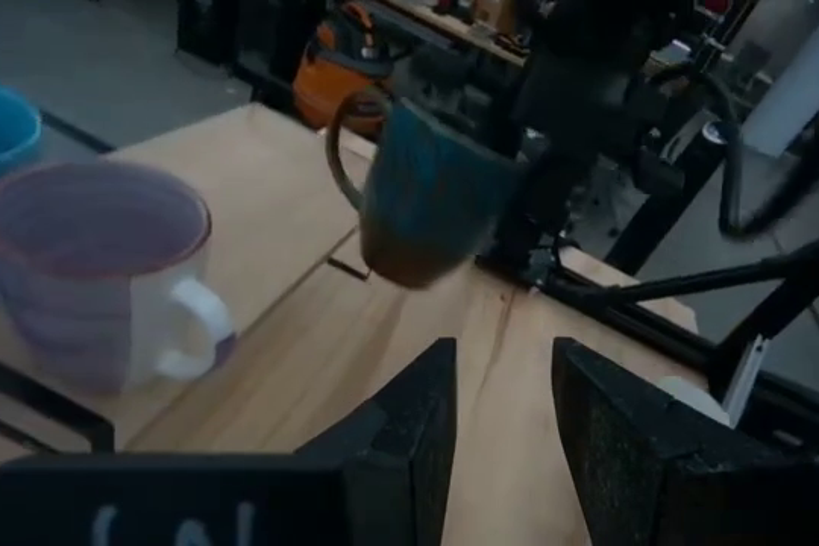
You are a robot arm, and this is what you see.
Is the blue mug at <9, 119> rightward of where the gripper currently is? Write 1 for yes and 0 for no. 0
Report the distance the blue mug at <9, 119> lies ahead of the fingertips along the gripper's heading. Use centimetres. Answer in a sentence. The blue mug at <9, 119> lies ahead of the gripper tips, along the gripper axis, by 17.6 cm.
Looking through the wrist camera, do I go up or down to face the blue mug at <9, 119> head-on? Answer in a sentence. For the fingers to point right at the blue mug at <9, 119>, the wrist-cam view says move up.
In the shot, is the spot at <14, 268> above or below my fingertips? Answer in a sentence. The spot at <14, 268> appears above the fingertips in the shot.
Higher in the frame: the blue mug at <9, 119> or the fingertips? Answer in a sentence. The blue mug at <9, 119> is higher in the frame.
